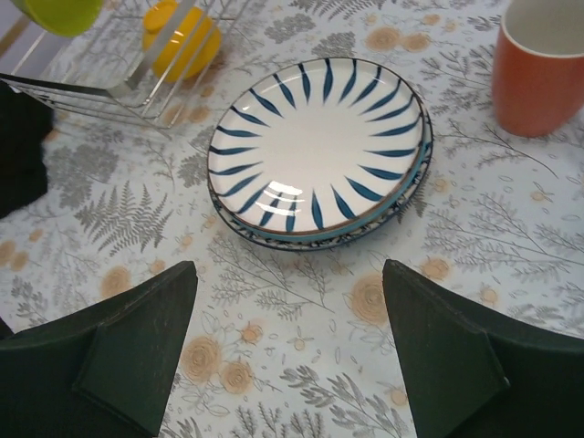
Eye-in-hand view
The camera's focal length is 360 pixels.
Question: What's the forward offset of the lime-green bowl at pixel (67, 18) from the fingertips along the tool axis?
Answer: about 0.287 m

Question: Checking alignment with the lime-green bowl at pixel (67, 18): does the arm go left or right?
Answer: left

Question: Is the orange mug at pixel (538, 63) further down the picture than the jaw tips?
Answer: nope

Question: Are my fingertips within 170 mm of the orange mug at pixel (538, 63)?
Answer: nope

